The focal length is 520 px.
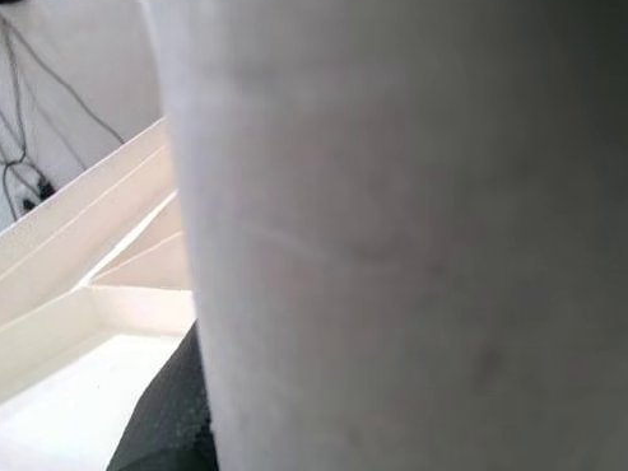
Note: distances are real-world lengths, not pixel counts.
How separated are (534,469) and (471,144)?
4.7cm

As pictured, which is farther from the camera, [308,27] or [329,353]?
[329,353]

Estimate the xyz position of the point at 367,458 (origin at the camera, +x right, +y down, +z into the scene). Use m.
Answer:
(0.008, 0.032, 0.074)

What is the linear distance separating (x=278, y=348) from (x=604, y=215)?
0.044m

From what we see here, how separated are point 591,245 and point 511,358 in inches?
0.71

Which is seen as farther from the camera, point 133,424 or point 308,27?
point 133,424

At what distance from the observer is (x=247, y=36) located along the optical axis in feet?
0.145

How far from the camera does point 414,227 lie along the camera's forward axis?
0.067m

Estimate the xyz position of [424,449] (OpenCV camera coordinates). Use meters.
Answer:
(0.016, 0.030, 0.072)

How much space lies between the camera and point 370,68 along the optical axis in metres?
0.035

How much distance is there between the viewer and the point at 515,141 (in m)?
0.061

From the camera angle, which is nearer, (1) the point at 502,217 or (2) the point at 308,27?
(2) the point at 308,27

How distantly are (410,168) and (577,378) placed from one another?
0.037 metres

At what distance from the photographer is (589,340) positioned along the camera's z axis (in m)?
0.067

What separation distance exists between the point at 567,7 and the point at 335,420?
58mm

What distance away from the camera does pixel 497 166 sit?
0.063 m

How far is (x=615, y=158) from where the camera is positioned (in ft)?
0.199

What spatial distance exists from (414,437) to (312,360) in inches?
0.71

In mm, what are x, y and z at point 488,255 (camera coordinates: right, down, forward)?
(22, 3, 65)

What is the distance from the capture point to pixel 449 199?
6.5cm

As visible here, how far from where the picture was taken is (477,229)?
0.213ft
